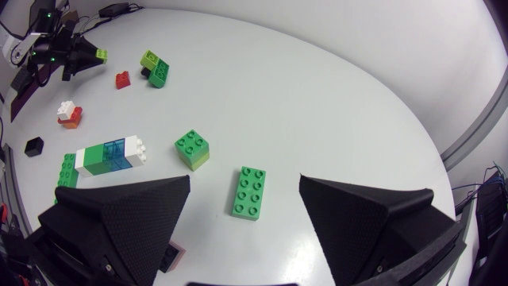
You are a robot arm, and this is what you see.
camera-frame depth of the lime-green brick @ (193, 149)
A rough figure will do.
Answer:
Looking through the camera, the lime-green brick @ (193, 149) is about 8 in away.
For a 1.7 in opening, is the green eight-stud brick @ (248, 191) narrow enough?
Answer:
yes
